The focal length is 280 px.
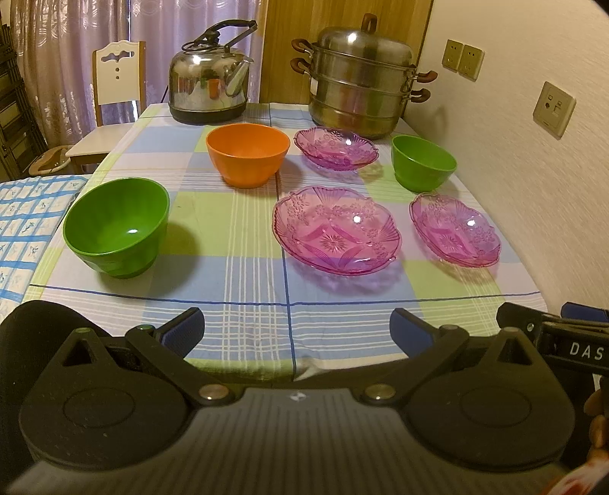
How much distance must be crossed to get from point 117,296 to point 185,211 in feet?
0.590

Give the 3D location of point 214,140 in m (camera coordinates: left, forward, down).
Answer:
(0.150, 0.485, -0.185)

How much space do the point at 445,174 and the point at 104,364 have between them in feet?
1.870

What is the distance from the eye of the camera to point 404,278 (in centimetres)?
38.2

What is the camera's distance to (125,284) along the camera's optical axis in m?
0.319

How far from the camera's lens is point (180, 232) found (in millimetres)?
398

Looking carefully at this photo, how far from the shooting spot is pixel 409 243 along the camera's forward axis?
43.5 cm

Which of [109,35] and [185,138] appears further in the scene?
[109,35]

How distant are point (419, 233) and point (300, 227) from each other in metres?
0.187

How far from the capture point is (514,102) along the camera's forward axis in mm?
418

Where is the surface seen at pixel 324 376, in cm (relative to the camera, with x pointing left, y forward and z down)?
(-2.9, 27.5, 14.1)

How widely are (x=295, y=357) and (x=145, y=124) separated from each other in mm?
705

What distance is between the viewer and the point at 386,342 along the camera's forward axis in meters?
0.307

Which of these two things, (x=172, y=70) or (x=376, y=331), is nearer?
(x=376, y=331)

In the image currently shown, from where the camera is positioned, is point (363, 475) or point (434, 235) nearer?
point (363, 475)

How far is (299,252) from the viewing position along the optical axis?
39.3 cm

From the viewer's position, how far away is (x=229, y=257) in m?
0.376

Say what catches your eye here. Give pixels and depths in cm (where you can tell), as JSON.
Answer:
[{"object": "stacked steel steamer pot", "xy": [361, 84], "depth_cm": 58.2}, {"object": "steel kettle", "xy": [208, 88], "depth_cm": 60.4}, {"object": "orange bowl", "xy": [247, 154]}, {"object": "white chair", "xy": [114, 91], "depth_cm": 128.2}]
